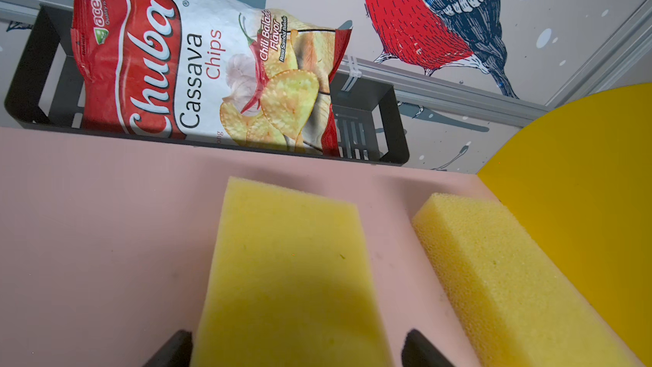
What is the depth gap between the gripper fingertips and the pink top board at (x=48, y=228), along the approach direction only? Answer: 39 mm.
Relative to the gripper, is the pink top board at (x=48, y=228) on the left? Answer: Yes.
